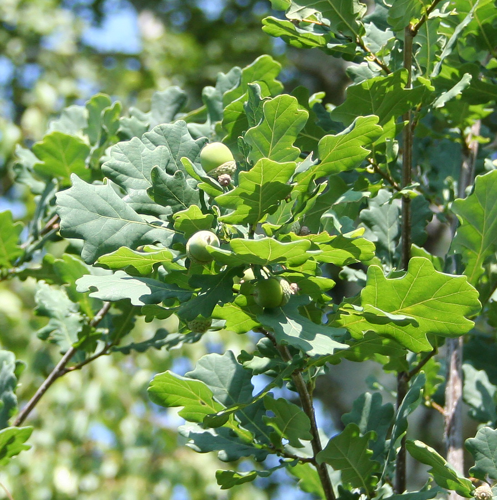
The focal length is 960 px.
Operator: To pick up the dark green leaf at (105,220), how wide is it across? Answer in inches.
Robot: To fit around the dark green leaf at (105,220), the fingers should spread 1.7 in.
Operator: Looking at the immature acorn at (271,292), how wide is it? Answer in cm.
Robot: Edge to edge, the immature acorn at (271,292) spans 1.6 cm.
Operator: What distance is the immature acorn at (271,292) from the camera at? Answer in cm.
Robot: The distance between the lens and the immature acorn at (271,292) is 52.2 cm.
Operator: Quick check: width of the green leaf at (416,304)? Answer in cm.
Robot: A gripper closing on the green leaf at (416,304) needs an opening of about 5.2 cm.
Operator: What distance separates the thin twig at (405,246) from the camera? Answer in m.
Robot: Relative to the camera, the thin twig at (405,246) sits at a depth of 0.664 m.
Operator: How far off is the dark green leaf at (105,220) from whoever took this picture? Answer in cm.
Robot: Along the camera's viewing axis, the dark green leaf at (105,220) is 54.4 cm out.
